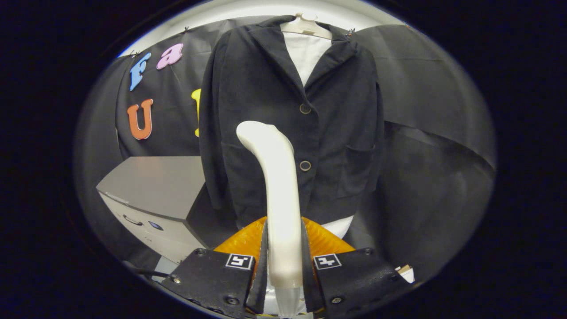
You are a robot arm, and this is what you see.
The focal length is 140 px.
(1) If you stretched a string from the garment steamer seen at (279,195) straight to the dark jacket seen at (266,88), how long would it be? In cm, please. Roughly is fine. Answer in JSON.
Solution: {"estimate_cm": 21}
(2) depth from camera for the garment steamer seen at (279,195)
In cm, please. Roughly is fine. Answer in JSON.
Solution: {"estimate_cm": 12}
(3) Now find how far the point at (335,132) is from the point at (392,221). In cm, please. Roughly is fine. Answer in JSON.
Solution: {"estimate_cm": 62}
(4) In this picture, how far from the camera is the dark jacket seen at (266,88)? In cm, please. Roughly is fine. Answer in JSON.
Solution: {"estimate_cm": 22}
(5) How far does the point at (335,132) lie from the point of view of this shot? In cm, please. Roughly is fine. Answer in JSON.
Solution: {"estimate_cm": 28}
